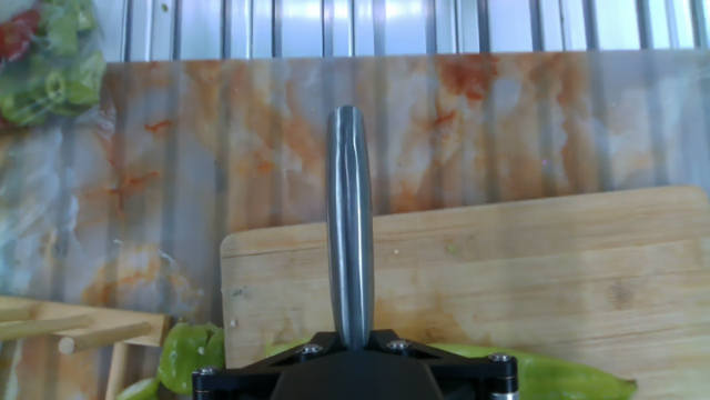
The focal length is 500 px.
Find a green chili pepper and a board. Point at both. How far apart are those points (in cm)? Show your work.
Green chili pepper: at (189, 337), depth ≈ 34.4 cm
Board: at (566, 278), depth ≈ 34.0 cm
Difference across the image ≈ 26.0 cm
Depth difference = 34.4 - 34.0 = 0.4 cm
Distance = √(difference across the image² + depth difference²) = √(26.0² + 0.4²) = 26.0 cm
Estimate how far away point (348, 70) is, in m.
0.388
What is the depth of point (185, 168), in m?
0.382
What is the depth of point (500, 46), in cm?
38.6
